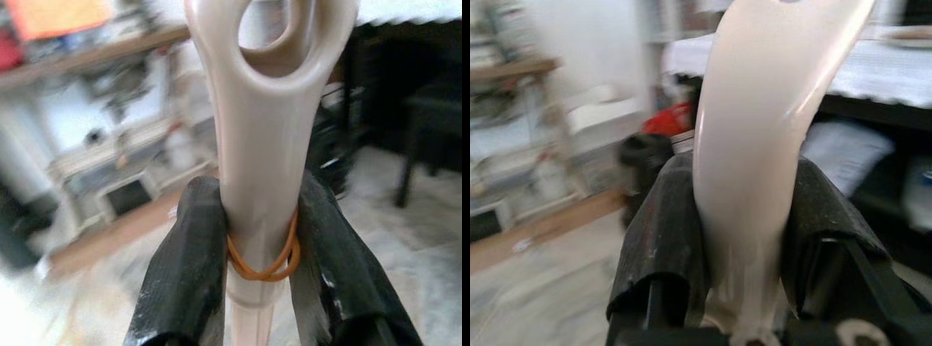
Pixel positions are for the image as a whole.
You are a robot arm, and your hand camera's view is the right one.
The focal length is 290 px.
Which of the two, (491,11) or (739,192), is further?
(491,11)

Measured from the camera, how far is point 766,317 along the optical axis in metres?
0.074

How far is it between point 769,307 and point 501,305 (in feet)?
3.883

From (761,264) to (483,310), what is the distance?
1217mm

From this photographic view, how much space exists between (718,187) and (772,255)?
0.021 metres

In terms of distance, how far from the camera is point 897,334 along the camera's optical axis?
0.211ft

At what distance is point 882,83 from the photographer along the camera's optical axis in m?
0.599

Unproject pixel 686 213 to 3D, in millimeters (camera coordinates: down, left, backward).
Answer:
(9, 3, -60)

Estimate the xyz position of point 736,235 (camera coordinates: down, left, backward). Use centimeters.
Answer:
(1.4, -0.7, -6.2)

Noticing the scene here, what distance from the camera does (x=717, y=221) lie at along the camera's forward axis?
0.061 metres

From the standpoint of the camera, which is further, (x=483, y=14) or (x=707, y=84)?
(x=483, y=14)

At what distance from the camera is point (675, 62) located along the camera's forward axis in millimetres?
1001

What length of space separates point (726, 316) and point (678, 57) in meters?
1.011

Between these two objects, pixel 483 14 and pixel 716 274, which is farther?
pixel 483 14

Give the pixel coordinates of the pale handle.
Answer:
(759, 144)

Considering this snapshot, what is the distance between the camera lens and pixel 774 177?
0.056 meters

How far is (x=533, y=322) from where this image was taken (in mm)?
894

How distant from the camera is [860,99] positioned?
653 millimetres
